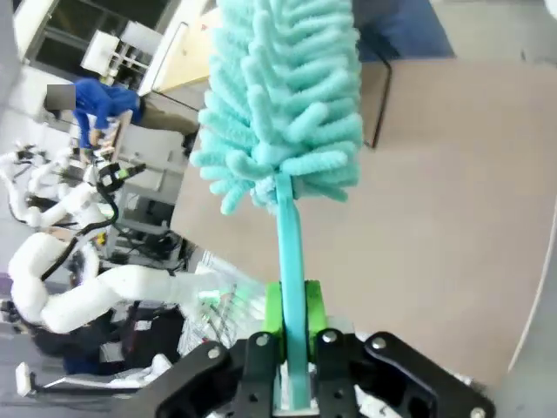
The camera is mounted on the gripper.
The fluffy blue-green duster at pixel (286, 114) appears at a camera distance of 5.6 inches.
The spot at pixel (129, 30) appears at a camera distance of 153.6 inches.
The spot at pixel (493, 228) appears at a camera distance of 17.8 inches.
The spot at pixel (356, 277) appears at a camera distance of 24.5 inches.
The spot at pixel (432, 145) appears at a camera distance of 21.9 inches.
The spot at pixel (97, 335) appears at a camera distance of 92.7 inches.
